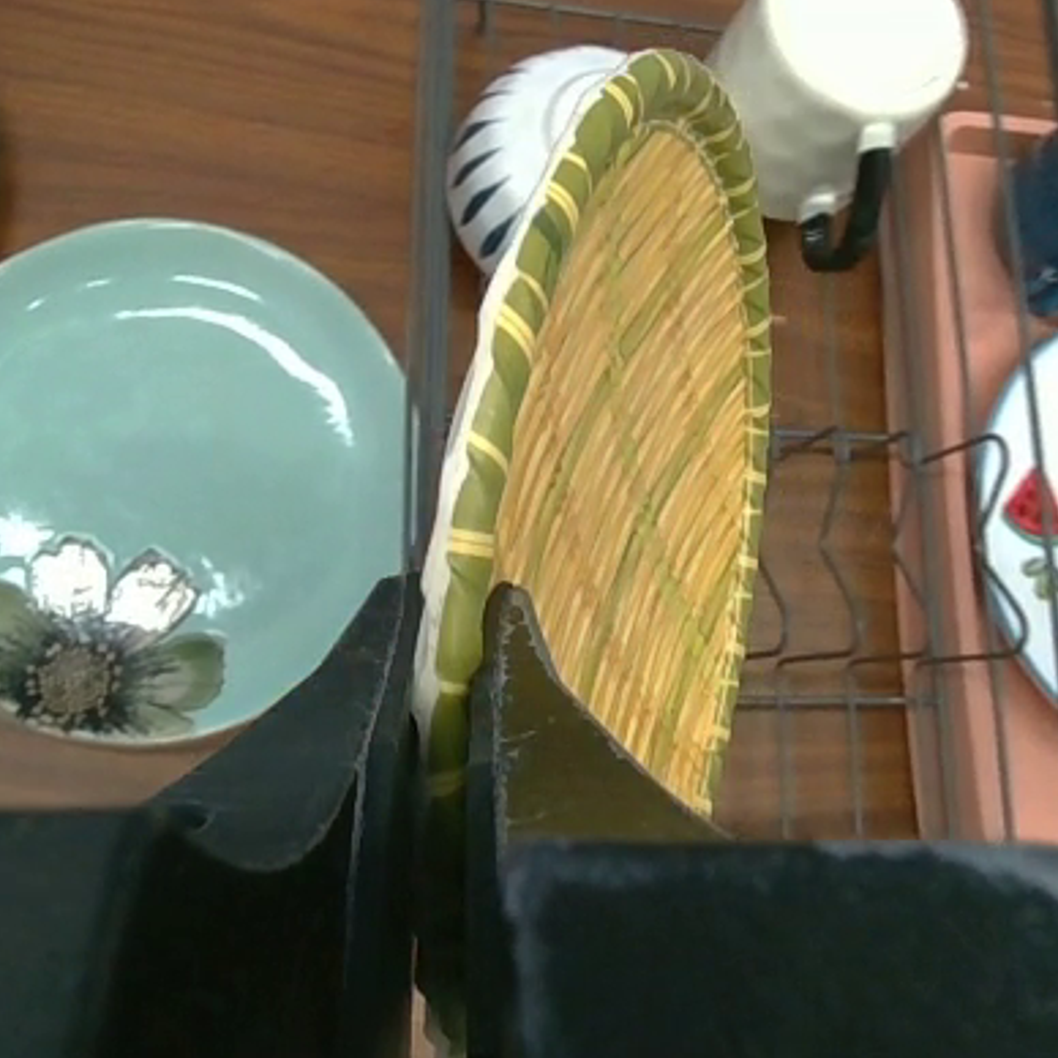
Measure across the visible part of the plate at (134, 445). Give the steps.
Actual span ≈ 19.3 cm
Edge pixels: (133, 222), (133, 743)
Span in the image = 743 − 222 = 521 px
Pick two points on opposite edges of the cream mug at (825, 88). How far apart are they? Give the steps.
Actual span ≈ 8.3 cm
Edge pixels: (724, 35), (912, 135)
Span in the image = √((912 − 724)² + (135 − 35)²) = 213 px
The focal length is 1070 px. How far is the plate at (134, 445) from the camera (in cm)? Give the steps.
Depth = focal length × actual span ÷ span in the image = 1070 × 19.3 ÷ 521 = 39.6 cm
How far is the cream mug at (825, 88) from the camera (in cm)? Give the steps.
Depth = focal length × actual span ÷ span in the image = 1070 × 8.3 ÷ 213 = 41.7 cm
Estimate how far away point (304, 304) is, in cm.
41.9
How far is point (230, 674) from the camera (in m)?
0.388
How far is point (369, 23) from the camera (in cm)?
47.8
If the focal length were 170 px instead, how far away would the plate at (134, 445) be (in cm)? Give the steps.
Depth = focal length × actual span ÷ span in the image = 170 × 19.3 ÷ 521 = 6.3 cm
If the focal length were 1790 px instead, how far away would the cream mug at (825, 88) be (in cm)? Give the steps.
Depth = focal length × actual span ÷ span in the image = 1790 × 8.3 ÷ 213 = 69.8 cm
